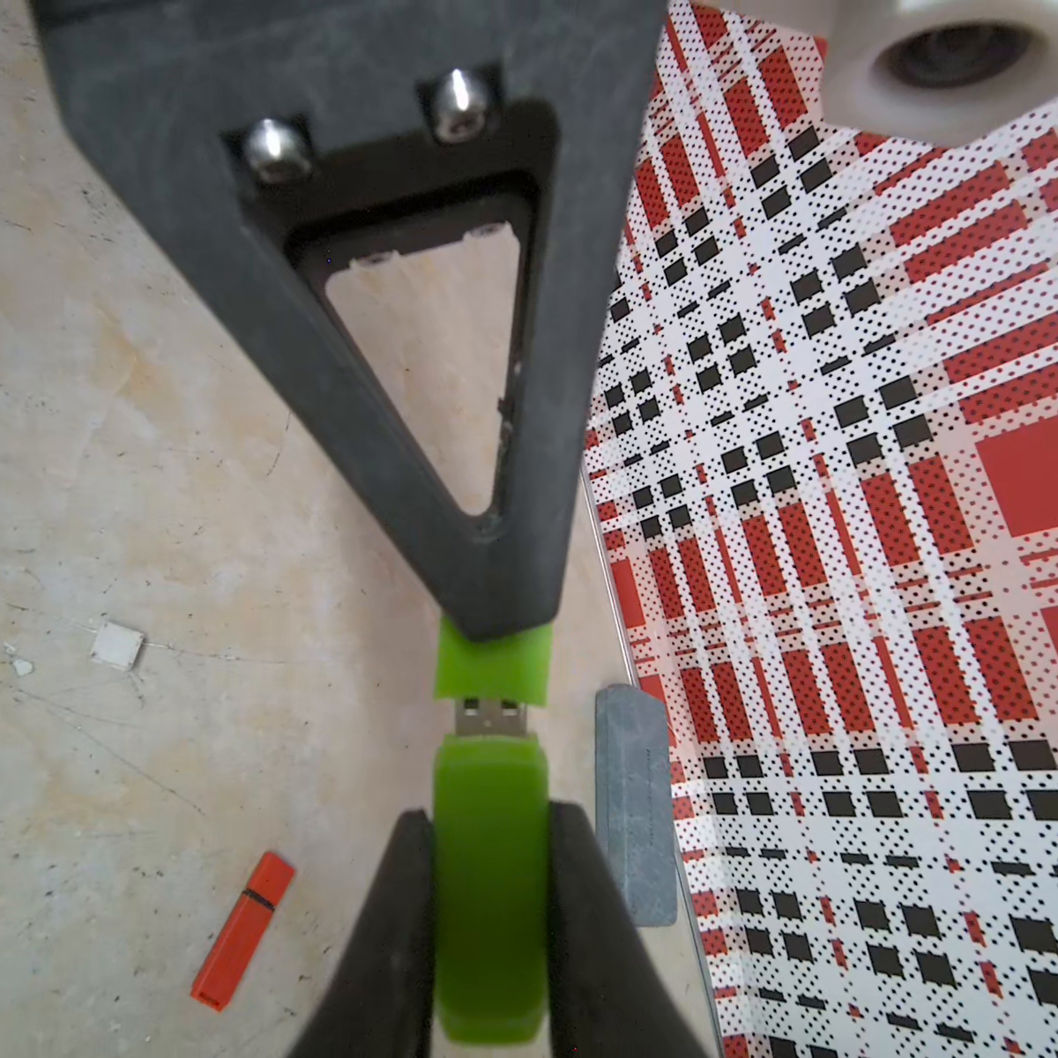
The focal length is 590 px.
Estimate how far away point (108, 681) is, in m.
0.266
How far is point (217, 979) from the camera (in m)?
0.255
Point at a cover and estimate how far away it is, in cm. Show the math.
Pixel: (495, 668)
Opposite edges: (437, 658), (549, 666)
Size in pixels = √((549 - 437)² + (666 - 658)²) = 112 px
Physical size ≈ 1.8 cm
Distance = focal length · physical size / size in pixels = 590 · 1.8 / 112 = 9.5 cm
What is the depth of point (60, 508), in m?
0.272
